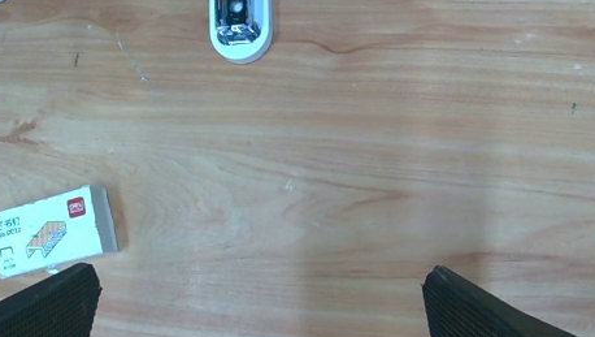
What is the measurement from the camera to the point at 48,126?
0.271 meters

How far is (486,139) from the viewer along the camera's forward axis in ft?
0.764

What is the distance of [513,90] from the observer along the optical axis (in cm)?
23.3

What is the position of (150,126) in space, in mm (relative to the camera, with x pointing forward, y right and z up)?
(261, -69, 19)

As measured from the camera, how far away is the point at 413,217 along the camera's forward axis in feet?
0.769

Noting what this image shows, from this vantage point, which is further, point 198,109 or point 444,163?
point 198,109

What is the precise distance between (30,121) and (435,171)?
195mm

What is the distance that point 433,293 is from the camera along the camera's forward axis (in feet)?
0.461

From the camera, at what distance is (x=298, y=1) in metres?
0.255

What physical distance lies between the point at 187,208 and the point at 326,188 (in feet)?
0.211

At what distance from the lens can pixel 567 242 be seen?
22.2 centimetres

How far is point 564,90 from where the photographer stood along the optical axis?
0.230 meters

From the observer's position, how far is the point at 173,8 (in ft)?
0.872

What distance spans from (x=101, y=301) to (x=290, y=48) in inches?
5.72

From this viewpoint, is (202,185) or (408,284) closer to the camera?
(408,284)

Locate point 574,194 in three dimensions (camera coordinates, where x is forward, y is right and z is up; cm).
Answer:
(22.4, 11.0, -1.1)

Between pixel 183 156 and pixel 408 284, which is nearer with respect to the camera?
pixel 408 284

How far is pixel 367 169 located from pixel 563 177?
0.078 m

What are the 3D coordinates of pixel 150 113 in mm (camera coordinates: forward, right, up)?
(262, -69, 25)

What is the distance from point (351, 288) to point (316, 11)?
122 mm

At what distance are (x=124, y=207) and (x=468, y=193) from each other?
0.154 metres
